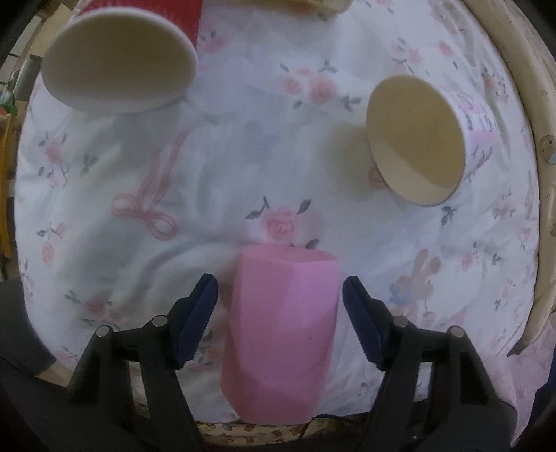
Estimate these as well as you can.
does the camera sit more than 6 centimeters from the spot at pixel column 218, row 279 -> Yes.
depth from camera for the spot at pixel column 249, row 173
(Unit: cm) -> That's 11.9 centimeters.
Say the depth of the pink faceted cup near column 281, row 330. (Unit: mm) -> Looks like 82 millimeters.
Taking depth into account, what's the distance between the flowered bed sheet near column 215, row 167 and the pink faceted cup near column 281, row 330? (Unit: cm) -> I'd say 9.2 centimeters.
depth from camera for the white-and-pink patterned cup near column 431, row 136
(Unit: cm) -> About 7.3 centimeters.
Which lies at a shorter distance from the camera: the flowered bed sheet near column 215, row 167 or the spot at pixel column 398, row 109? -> Looks like the spot at pixel column 398, row 109.
